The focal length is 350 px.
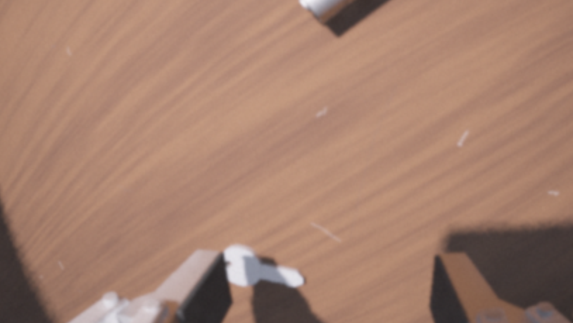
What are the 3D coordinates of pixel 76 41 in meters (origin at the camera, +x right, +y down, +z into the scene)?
(-0.107, -0.058, 0.149)

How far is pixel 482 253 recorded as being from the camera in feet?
0.426

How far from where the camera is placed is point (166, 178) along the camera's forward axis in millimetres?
153

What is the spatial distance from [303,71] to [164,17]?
66 millimetres

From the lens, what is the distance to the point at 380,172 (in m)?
0.132

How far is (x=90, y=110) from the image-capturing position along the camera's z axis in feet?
0.508

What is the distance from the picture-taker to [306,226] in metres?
0.144

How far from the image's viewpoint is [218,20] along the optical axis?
0.433 feet

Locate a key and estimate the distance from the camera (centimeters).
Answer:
[256,270], 15.0 centimeters

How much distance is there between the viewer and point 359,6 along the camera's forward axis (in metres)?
0.120

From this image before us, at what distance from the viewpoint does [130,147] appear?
6.05 inches

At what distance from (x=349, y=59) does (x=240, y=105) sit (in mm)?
46

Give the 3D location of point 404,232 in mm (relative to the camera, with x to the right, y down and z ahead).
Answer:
(48, 29, 135)
